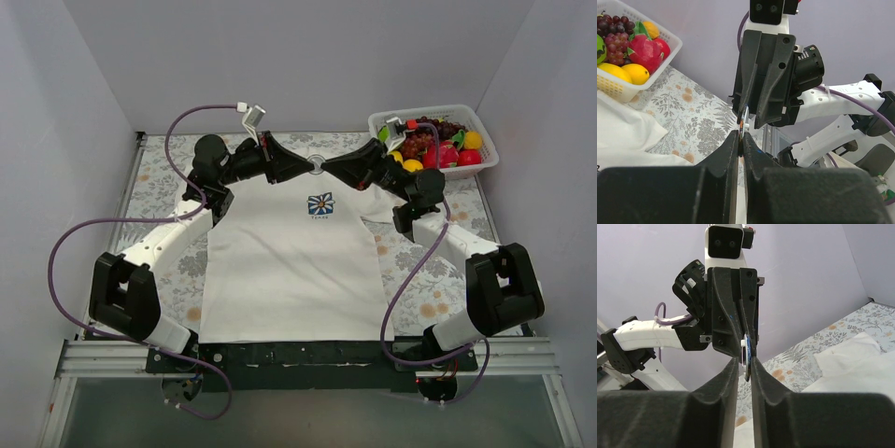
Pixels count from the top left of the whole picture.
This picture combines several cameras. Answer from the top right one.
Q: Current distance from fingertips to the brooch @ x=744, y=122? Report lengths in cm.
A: 1.2 cm
